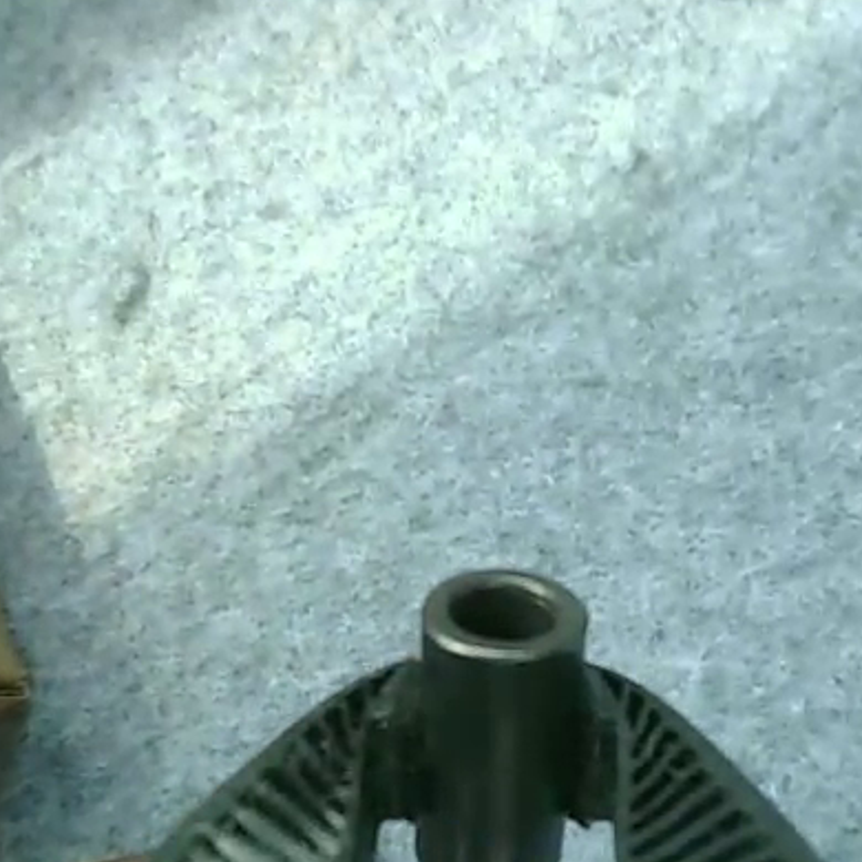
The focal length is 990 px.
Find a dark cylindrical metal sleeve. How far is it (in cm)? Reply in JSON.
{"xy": [502, 695], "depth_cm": 10.9}
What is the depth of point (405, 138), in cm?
19.6
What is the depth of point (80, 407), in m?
0.19
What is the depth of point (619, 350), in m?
0.18
